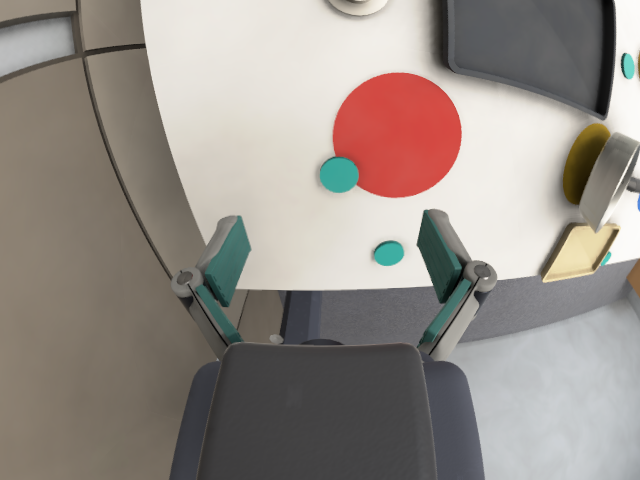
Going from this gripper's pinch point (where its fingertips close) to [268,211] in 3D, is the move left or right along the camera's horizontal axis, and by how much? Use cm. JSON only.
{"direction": "left", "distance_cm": 5.5}

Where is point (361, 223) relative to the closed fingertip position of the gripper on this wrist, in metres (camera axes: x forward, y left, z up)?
(0.101, -0.033, 0.010)

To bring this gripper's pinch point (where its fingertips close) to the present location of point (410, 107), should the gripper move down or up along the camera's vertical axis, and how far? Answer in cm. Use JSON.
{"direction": "up", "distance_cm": 9.4}

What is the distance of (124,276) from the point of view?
0.35 meters

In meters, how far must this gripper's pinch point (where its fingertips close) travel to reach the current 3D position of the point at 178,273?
0.08

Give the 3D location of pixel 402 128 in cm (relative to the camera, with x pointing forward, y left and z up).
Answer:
(17.6, -6.4, 8.6)

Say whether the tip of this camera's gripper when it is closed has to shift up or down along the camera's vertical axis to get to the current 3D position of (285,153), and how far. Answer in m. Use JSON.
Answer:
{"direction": "up", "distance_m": 0.064}

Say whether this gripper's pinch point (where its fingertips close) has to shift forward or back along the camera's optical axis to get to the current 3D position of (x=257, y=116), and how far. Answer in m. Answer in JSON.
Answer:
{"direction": "forward", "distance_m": 0.040}

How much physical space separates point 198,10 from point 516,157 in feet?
0.97

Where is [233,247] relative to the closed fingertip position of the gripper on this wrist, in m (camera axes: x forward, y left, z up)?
(-0.015, 0.050, -0.010)

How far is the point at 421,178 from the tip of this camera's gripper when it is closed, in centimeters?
11.4

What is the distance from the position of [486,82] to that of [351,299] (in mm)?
1446

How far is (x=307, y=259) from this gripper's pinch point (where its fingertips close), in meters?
0.14

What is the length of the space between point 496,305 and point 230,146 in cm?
203.2

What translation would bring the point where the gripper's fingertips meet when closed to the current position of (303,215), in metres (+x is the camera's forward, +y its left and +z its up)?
(0.099, 0.022, 0.017)

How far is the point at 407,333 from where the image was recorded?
1.76 m

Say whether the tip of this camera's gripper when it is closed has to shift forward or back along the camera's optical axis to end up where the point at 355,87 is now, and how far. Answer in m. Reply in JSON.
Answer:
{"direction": "forward", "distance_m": 0.023}

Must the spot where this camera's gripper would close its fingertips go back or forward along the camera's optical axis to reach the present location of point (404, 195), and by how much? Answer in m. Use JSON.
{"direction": "forward", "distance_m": 0.077}

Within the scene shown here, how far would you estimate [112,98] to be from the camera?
28.6 centimetres

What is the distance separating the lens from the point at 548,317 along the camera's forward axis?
1.72 m
